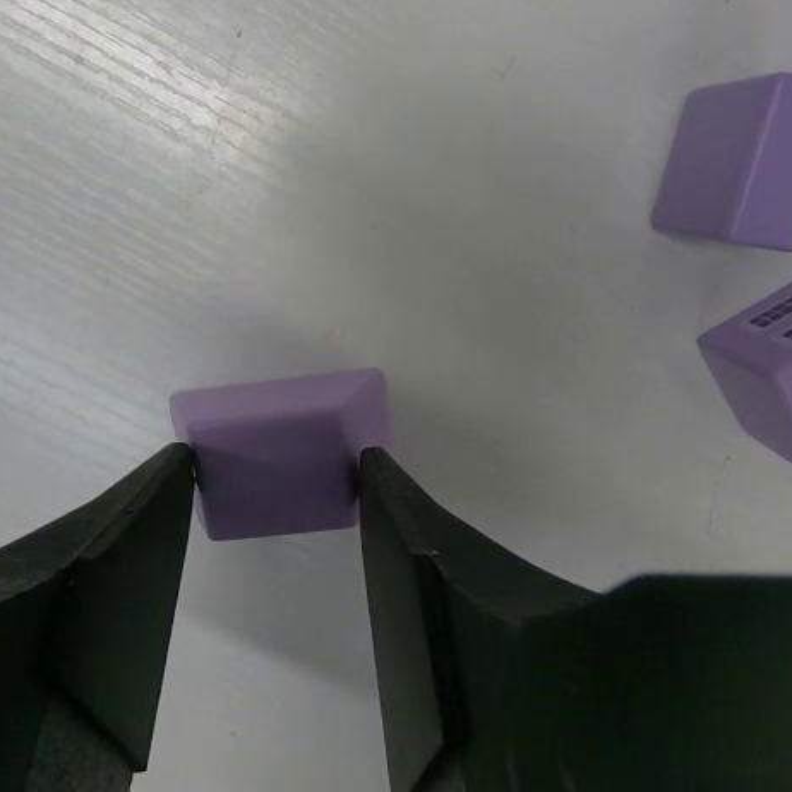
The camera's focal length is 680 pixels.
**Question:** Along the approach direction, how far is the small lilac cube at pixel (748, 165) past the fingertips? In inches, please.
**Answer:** 1.0

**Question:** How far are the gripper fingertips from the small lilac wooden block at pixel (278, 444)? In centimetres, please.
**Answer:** 0.4

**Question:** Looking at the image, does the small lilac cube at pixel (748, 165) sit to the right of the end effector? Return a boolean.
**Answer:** True

